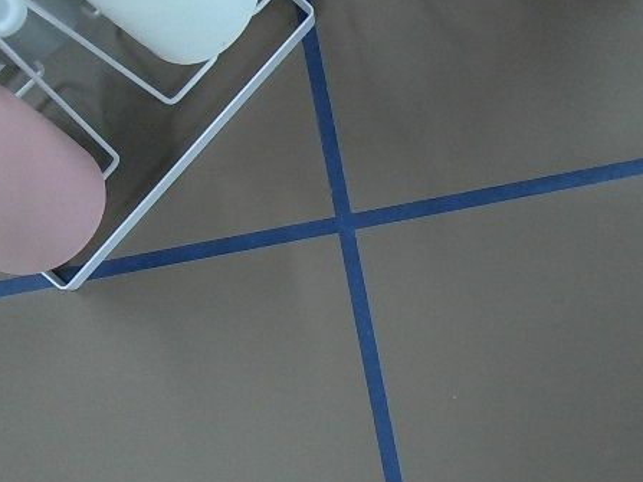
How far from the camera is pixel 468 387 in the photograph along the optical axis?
0.387m

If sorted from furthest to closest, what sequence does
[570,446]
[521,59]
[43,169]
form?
[521,59] → [570,446] → [43,169]

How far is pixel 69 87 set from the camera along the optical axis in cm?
42.1

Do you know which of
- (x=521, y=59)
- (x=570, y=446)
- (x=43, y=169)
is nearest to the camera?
(x=43, y=169)

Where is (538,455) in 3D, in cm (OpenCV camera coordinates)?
(12.7, 12.5, 38.0)

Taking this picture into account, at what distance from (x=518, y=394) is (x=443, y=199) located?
0.124 metres

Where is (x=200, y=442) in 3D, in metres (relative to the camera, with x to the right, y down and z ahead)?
(-0.071, 0.119, 0.393)

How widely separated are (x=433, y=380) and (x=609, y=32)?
0.772ft

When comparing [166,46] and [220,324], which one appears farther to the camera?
[220,324]

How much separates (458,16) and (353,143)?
101 mm

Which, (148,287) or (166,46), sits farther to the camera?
(148,287)

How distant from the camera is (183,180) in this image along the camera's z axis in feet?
1.348

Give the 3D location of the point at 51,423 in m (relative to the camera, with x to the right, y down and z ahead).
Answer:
(-0.161, 0.109, 0.399)

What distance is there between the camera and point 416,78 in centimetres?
40.9

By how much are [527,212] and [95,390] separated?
27.8 cm

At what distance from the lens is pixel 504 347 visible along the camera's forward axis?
38.8 cm

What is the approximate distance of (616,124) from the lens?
399mm

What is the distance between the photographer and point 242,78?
16.35 inches

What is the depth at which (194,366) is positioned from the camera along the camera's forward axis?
398 millimetres

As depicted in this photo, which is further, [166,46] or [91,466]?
[91,466]

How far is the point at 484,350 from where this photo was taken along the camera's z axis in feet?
1.276

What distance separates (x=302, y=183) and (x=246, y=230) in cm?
4.4

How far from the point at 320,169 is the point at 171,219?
0.310 feet
